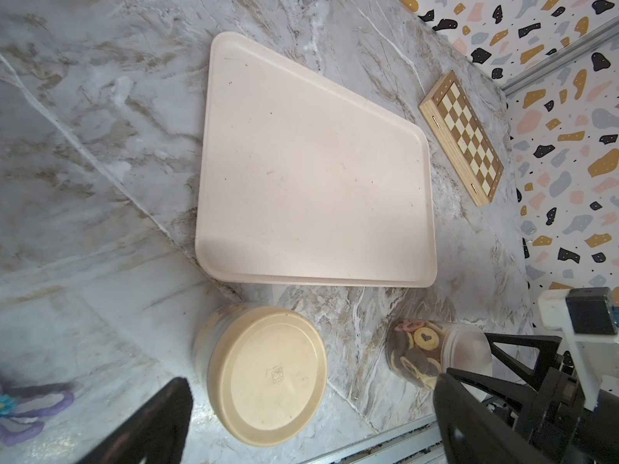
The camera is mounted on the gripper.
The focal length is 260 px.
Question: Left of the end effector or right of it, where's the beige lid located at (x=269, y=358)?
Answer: From what I can see, left.

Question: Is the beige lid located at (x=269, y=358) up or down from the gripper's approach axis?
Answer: For pointing at the beige lid located at (x=269, y=358), the required vertical shift in gripper coordinates is down.

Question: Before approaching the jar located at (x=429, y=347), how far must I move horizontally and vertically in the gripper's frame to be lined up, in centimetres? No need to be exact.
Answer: Aligning the claw with the jar located at (x=429, y=347) in the end effector's frame takes 14 centimetres to the right and 16 centimetres down.

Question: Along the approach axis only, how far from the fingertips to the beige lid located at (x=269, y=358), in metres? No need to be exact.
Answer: Around 0.06 metres forward.

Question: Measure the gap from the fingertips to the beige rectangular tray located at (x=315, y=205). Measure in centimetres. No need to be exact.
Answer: About 26 centimetres from the beige rectangular tray located at (x=315, y=205).

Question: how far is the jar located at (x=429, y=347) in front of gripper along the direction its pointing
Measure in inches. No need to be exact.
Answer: Roughly 6 inches ahead of the tips.

